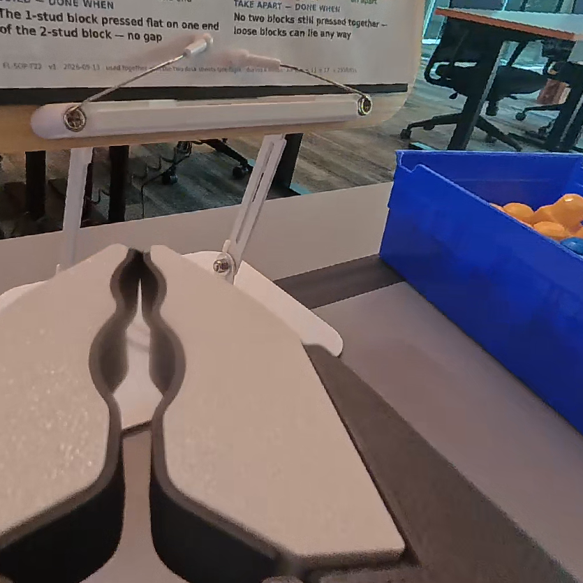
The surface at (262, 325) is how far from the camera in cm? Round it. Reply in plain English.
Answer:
It's 10 centimeters away.
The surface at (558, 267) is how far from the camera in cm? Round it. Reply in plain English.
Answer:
It's 41 centimeters away.
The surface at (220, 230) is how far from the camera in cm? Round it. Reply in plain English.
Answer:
It's 57 centimeters away.
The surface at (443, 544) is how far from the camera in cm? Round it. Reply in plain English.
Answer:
It's 7 centimeters away.
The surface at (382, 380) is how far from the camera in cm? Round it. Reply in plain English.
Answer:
It's 42 centimeters away.
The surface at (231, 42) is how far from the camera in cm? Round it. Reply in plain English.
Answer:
It's 32 centimeters away.
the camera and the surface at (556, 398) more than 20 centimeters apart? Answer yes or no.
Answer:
Yes.
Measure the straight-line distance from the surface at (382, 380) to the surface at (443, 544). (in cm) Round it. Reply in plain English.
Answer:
Roughly 35 centimeters in a straight line.
